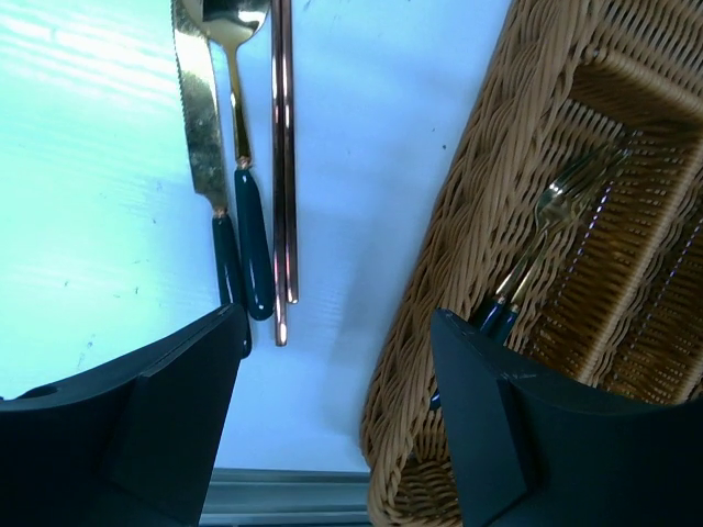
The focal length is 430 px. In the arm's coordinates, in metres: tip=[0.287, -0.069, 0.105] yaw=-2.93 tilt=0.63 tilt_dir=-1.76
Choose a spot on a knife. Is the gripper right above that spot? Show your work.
Knife: pixel (193, 60)
Spot straight below the gripper: (294, 247)
Gap right in the image ~ -0.043 m
Gap up in the image ~ 0.090 m
Image right, in the arm's axes = (cos(yaw), sin(yaw)) = (cos(-2.93), sin(-2.93)) = (-0.978, -0.210)
Image up, in the arm's axes = (-sin(yaw), cos(yaw)) = (0.210, -0.978)
Move = gap right * image right + gap up * image up = -0.043 * (-0.978, -0.210) + 0.090 * (0.210, -0.978) = (0.061, -0.079) m
Target = tip + move = (0.287, -0.069) + (0.061, -0.079) = (0.348, -0.148) m
Distance to move = sqrt(0.061**2 + (-0.079)**2) = 0.100 m
Lined up (within 0.02 m)? 0.100 >= 0.02, so no
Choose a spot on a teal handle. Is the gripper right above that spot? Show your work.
Teal handle: pixel (257, 269)
Spot straight below the gripper: (294, 247)
Gap right in the image ~ -0.021 m
Gap up in the image ~ -0.010 m
Image right, in the arm's axes = (cos(yaw), sin(yaw)) = (cos(-2.93), sin(-2.93)) = (-0.978, -0.210)
Image up, in the arm's axes = (-sin(yaw), cos(yaw)) = (0.210, -0.978)
Move = gap right * image right + gap up * image up = -0.021 * (-0.978, -0.210) + (-0.010) * (0.210, -0.978) = (0.018, 0.014) m
Target = tip + move = (0.287, -0.069) + (0.018, 0.014) = (0.305, -0.055) m
Distance to move = sqrt(0.018**2 + 0.014**2) = 0.023 m
Lined up (within 0.02 m)? 0.023 >= 0.02, so no
